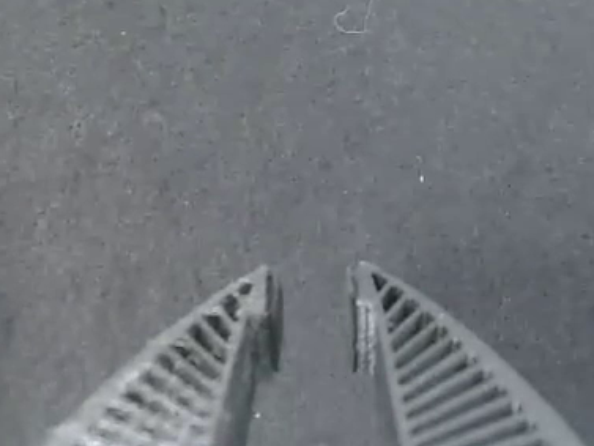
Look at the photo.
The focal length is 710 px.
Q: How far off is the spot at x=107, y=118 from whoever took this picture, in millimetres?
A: 215 millimetres
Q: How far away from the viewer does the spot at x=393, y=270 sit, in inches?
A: 7.3 inches
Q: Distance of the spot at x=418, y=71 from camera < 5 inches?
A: No
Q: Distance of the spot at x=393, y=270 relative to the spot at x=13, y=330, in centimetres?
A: 9.9 centimetres
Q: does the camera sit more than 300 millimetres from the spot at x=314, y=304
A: No
